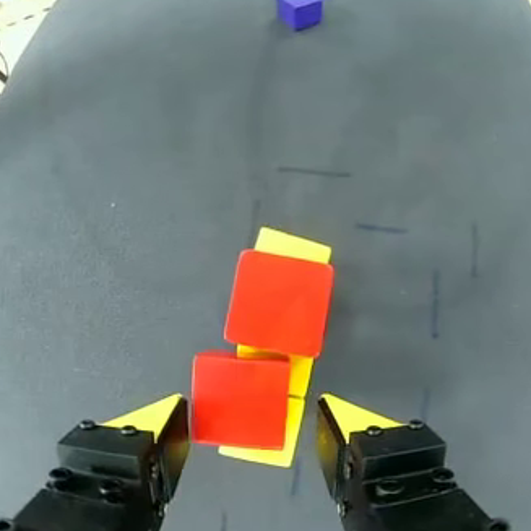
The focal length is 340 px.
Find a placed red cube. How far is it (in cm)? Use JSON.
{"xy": [280, 294], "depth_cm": 10.5}
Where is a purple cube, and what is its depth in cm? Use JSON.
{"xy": [297, 2], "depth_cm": 22.7}
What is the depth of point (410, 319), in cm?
21.3
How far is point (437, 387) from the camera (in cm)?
20.5
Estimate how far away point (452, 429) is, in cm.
19.9
